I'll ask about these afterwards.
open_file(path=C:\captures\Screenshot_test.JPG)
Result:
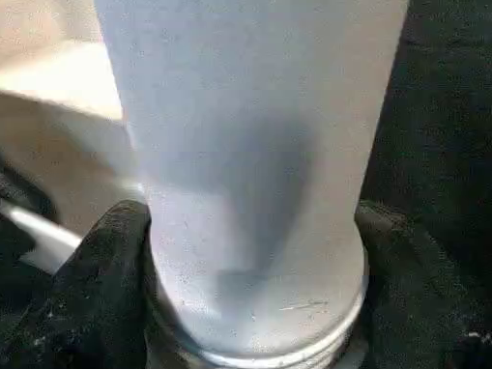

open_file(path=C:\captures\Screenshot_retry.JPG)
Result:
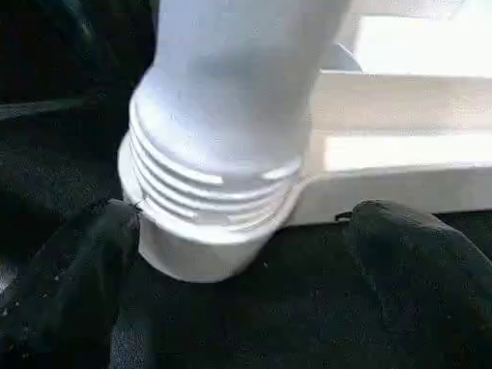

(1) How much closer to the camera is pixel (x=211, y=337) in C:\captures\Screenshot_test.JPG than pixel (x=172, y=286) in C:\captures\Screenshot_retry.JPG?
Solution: 6cm
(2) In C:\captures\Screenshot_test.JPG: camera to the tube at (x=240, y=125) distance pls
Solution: roughly 5cm
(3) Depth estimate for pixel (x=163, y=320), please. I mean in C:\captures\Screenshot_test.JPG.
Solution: roughly 8cm
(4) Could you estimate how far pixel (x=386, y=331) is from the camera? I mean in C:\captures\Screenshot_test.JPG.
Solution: roughly 8cm
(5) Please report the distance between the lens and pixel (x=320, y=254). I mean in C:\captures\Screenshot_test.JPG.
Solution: roughly 7cm
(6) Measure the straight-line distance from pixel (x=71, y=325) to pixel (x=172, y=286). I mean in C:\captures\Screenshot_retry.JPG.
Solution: roughly 8cm
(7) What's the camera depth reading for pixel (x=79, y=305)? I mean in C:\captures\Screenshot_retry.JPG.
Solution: roughly 6cm
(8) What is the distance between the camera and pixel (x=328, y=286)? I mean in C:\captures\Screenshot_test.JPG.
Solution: roughly 7cm
